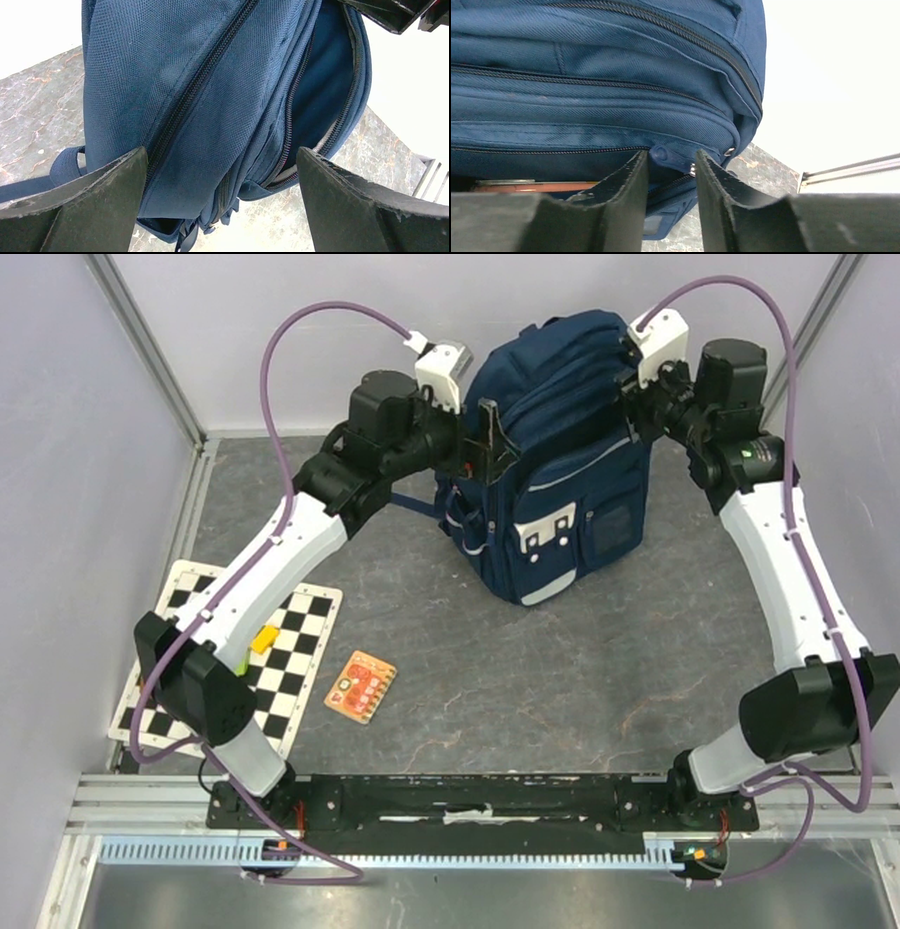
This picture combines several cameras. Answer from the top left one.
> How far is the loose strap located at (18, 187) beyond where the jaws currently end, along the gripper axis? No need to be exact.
4 in
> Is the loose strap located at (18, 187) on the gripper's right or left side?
left
